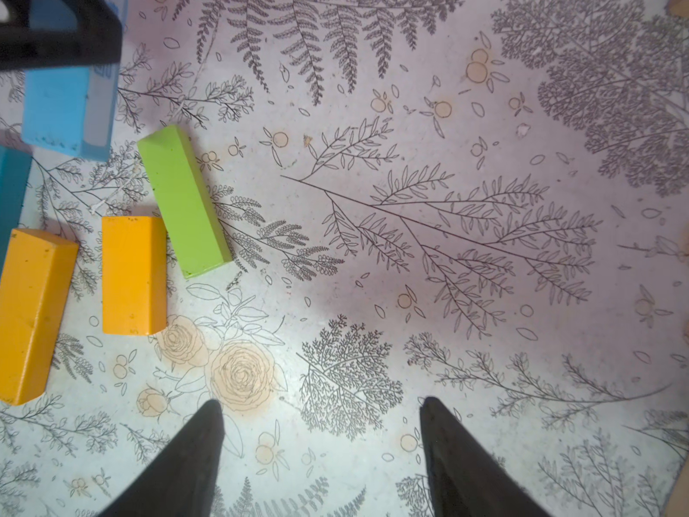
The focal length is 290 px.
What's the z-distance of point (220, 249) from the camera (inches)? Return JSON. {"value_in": 5.8}
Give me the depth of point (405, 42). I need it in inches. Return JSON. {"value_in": 6.2}
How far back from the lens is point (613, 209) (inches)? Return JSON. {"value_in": 6.3}
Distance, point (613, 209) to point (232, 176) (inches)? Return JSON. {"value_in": 7.9}
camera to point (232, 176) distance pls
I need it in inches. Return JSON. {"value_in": 6.3}
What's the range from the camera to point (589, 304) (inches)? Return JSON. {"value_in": 6.3}
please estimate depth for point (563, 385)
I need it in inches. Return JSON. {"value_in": 6.4}
